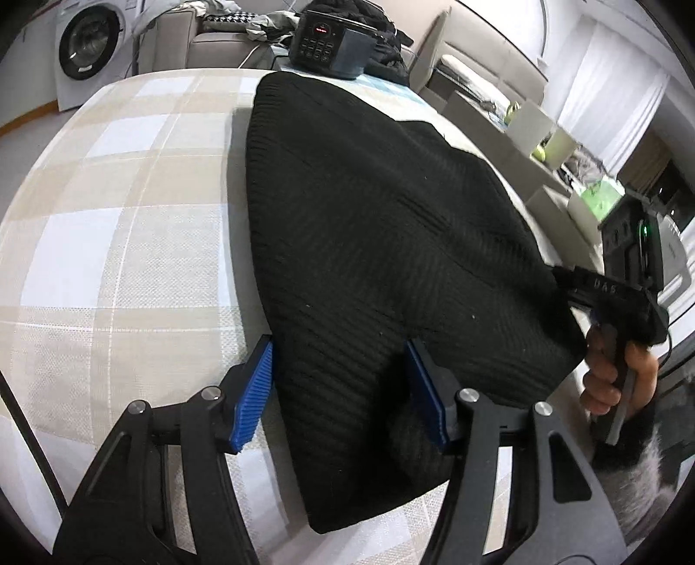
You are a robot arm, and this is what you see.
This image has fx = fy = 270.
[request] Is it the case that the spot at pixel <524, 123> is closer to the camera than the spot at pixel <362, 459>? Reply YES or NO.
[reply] NO.
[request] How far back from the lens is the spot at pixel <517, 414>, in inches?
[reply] 2.5 in.
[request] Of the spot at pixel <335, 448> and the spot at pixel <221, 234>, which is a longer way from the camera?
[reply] The spot at pixel <221, 234>.
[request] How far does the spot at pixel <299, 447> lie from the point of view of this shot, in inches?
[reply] 3.9 in.
